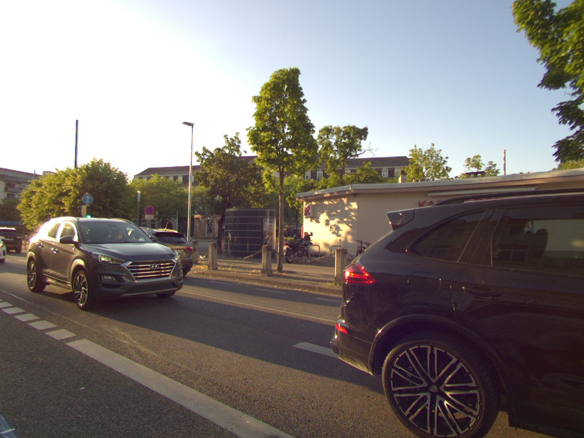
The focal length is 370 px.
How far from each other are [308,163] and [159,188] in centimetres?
6970

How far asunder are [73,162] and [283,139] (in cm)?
2645

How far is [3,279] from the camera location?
390 inches

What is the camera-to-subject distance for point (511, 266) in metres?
2.42

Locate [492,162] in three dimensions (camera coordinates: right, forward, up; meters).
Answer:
(21.40, 40.64, 5.90)

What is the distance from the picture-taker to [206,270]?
1416cm

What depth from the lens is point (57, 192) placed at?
1205 inches

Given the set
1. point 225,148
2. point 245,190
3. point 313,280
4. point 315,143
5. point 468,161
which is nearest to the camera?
point 313,280

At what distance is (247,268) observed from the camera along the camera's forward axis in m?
14.9

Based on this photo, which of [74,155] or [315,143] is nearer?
[315,143]

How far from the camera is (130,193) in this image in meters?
30.8

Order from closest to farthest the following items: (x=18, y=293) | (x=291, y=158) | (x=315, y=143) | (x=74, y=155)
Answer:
(x=18, y=293)
(x=291, y=158)
(x=315, y=143)
(x=74, y=155)

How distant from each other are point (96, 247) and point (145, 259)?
83cm

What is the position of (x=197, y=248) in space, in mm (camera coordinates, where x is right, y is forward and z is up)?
(-3128, 11791, -947)

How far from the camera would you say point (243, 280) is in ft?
39.4

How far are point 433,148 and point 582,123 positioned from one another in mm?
28790

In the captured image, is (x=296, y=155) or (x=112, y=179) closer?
(x=296, y=155)

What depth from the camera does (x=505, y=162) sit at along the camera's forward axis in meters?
40.7

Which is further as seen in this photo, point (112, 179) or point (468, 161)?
point (468, 161)

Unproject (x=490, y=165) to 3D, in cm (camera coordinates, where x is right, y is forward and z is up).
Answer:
(2111, 4062, 560)

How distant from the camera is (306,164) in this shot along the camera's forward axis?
13616 mm

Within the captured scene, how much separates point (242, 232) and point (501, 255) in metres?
17.5

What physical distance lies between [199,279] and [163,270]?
18.2ft
